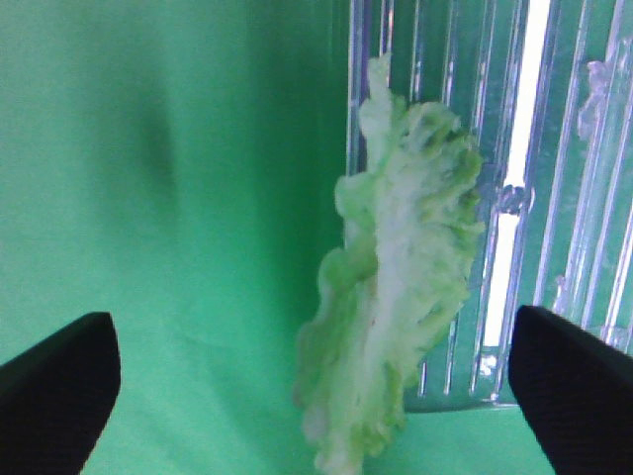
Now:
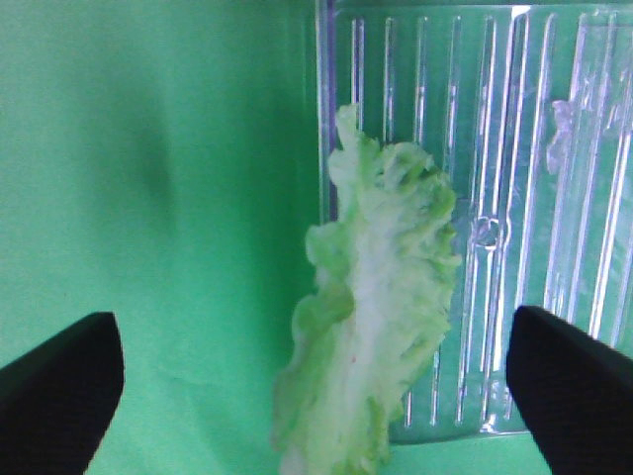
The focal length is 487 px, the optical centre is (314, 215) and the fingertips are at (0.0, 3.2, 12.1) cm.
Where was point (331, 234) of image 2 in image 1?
[361, 183]
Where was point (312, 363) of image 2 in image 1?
[336, 320]
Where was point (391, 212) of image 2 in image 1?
[414, 175]
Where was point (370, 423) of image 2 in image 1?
[386, 387]
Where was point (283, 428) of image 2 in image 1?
[306, 385]
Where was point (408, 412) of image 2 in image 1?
[423, 380]
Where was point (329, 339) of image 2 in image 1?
[352, 298]
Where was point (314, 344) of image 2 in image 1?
[338, 301]
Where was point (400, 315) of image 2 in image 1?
[419, 281]
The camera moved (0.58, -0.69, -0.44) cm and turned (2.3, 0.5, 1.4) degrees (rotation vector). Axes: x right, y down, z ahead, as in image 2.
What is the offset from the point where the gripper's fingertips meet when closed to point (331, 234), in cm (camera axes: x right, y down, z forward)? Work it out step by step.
Same point in image 1: (361, 183)
Lens distortion: small
Without the rotation = (361, 183) rotated by (-2.3, -0.5, -1.4) degrees = (356, 202)
Parallax in y = 202 − 234 = -32 px
Pixels from centre = 202 − 215 = -13 px
Depth = (focal length × move down − pixels from centre × move ahead) ÷ parallax = (487 × (-0.69) − (-13) × (-0.44)) ÷ (-32) = (-336.03 − 5.72) ÷ (-32) = -341.75 ÷ (-32) = 10.7 cm
Right of the camera = (x − centre x) × depth ÷ focal length = (331 − 314) × 10.7 ÷ 487 = 0.4 cm
Down from the camera = (y − centre y) × depth ÷ focal length = (234 − 215) × 10.7 ÷ 487 = 0.4 cm
From the fingertips = (right, down, depth) − fingertips = (0.4, 0.4, 10.7) − (0.0, 3.2, 12.1) = (0.4, -2.8, -1.4) cm
Would closing now pinch that exact spot? no
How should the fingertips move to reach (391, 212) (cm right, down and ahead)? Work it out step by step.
Same point in image 1: (414, 175)
Lens distortion: small
Without the rotation = (414, 175) rotated by (-2.3, -0.5, -1.4) degrees = (409, 192)
Parallax in y = 192 − 212 = -20 px
Pixels from centre = 192 − 215 = -23 px
Depth = (focal length × move down − pixels from centre × move ahead) ÷ parallax = (487 × (-0.69) − (-23) × (-0.44)) ÷ (-20) = (-336.03 − 10.12) ÷ (-20) = -346.15 ÷ (-20) = 17.3 cm
Right of the camera = (x − centre x) × depth ÷ focal length = (391 − 314) × 17.3 ÷ 487 = 2.7 cm
Down from the camera = (y − centre y) × depth ÷ focal length = (212 − 215) × 17.3 ÷ 487 = -0.1 cm
From the fingertips = (right, down, depth) − fingertips = (2.7, -0.1, 17.3) − (0.0, 3.2, 12.1) = (2.7, -3.3, 5.2) cm
Would closing now pinch that exact spot? no
